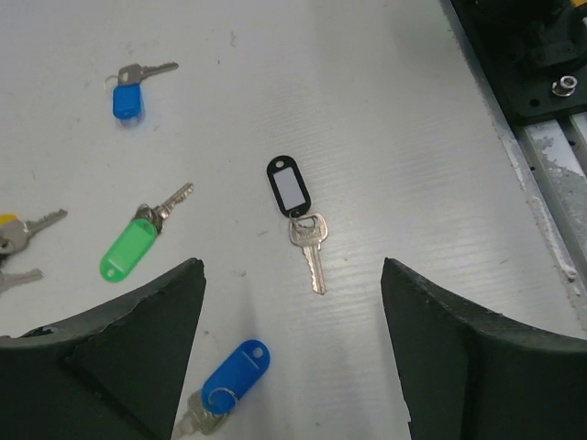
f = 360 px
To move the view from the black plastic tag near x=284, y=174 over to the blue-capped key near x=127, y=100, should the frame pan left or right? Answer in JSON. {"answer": "left"}
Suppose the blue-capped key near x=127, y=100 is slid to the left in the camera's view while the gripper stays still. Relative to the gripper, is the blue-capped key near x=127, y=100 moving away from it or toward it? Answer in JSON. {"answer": "away from it"}
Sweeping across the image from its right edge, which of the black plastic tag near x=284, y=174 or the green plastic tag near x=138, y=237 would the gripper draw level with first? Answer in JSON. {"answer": "the black plastic tag"}
